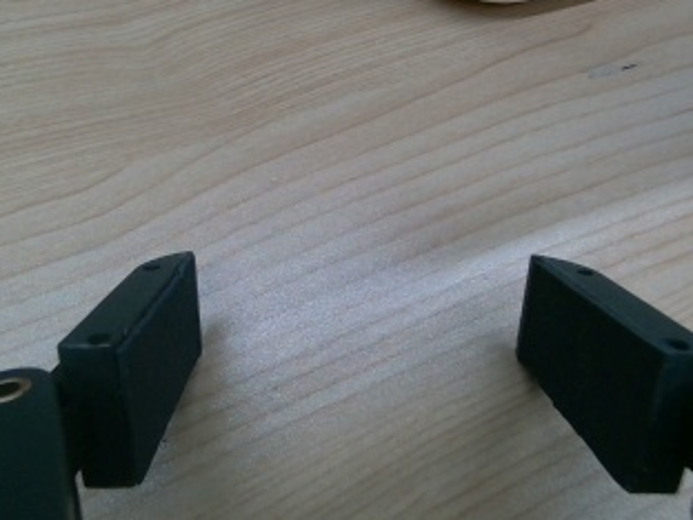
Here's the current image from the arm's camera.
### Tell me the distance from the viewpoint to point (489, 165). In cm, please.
13.5 cm

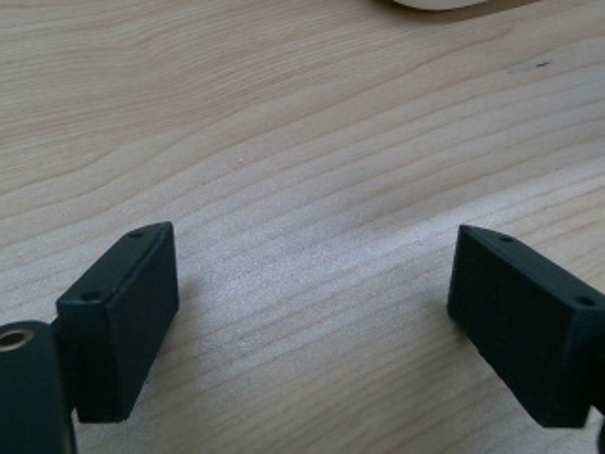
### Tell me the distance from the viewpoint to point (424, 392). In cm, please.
10.0 cm

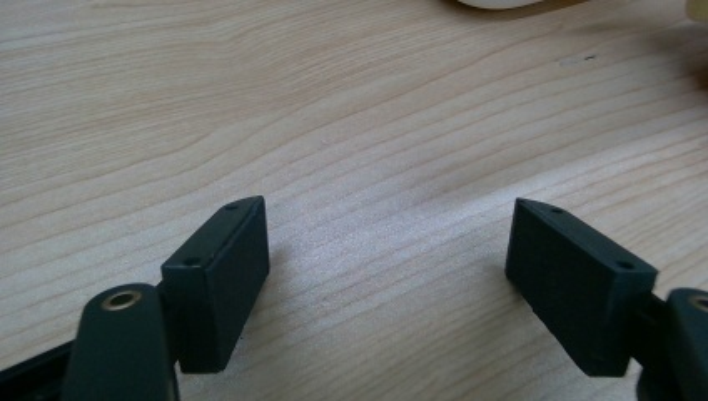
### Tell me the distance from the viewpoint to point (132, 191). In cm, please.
12.0 cm

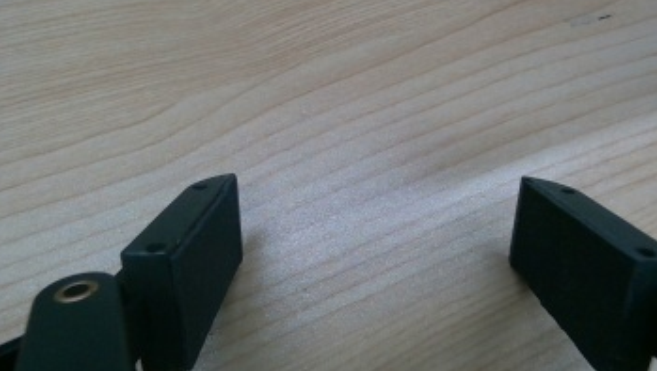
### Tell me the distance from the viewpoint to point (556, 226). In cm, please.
7.3 cm

